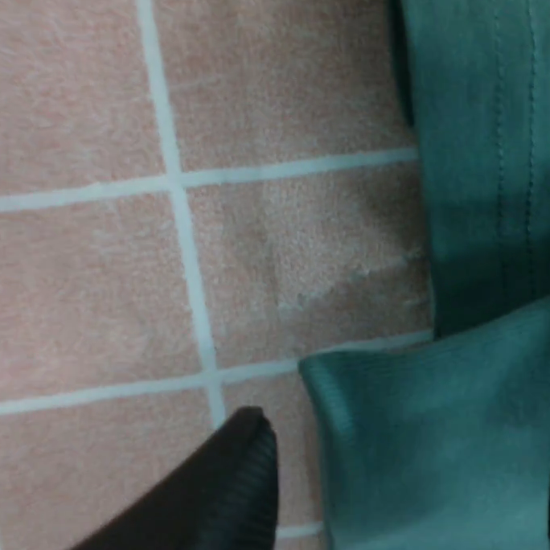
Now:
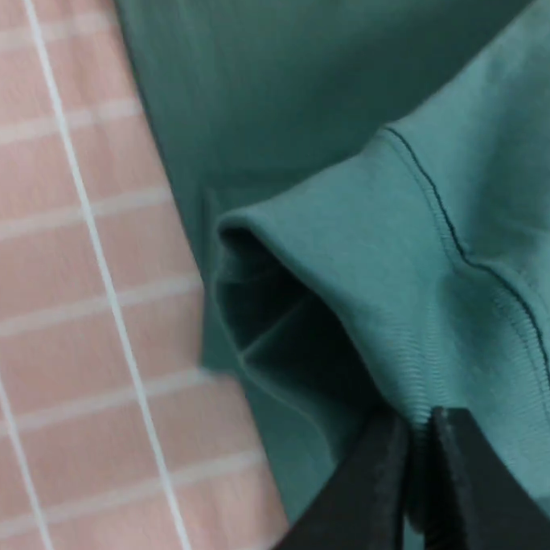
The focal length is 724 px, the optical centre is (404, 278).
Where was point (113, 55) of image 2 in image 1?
out of view
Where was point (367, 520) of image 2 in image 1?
on the gripper
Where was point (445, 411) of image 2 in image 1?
on the gripper
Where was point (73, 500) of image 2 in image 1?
out of view
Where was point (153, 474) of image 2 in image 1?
out of view
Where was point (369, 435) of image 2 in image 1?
on the gripper
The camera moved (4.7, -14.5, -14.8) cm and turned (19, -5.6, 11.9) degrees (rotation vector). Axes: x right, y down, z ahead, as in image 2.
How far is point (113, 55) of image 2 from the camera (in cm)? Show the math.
Match in image 1: out of view, so can't triangulate
Depth by eye: about 29.0 cm
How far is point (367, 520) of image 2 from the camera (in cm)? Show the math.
Match in image 1: it moves with the camera, so can't triangulate
Depth by eye: about 8.1 cm
